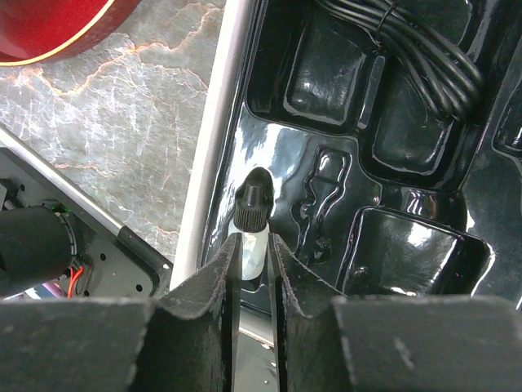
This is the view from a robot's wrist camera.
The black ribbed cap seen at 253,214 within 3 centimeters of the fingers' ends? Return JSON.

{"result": true}

